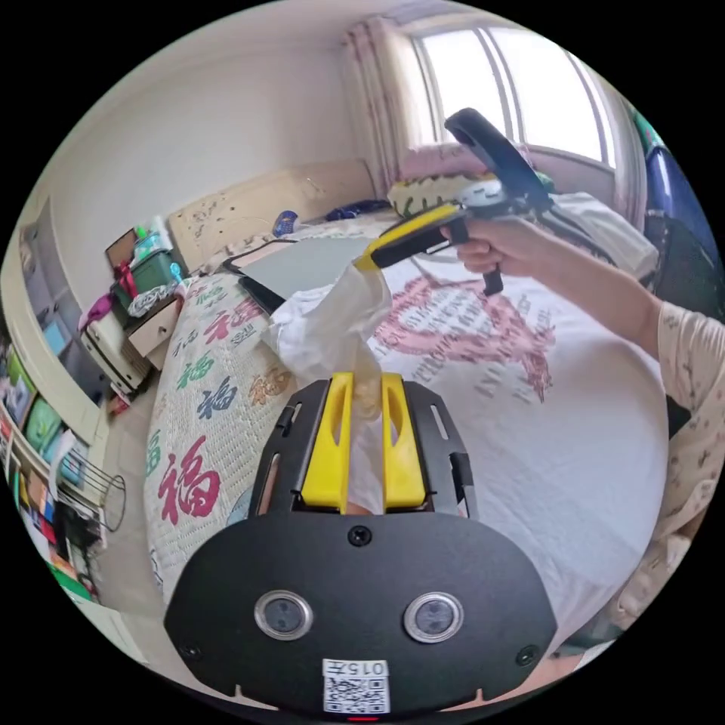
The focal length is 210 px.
### Tell me the distance from the viewpoint to point (194, 376). (Unit: meters)
0.485m

### Can you tell how far point (273, 206) is from the camera (meters)?
2.008m

### If I'm looking through this camera, how far away is point (531, 390) (meters)?
0.260m

### Guess how far point (278, 374) is from the lens. (Unit: meters)
0.399m

### Find the distance between point (186, 362) and the camera. (Unit: meters)
0.560m

### Find the difference in distance from the camera, point (515, 328) versus point (218, 519). (Unit: meters)
0.133m

### Between point (531, 390) and point (194, 376), what's the distance (meters)?
0.766m

